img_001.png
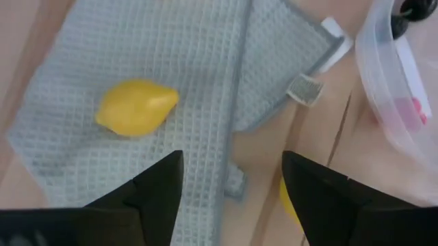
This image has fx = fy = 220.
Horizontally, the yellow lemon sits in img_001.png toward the left.
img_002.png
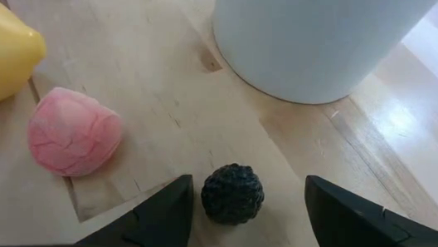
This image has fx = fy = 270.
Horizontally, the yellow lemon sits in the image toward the left.
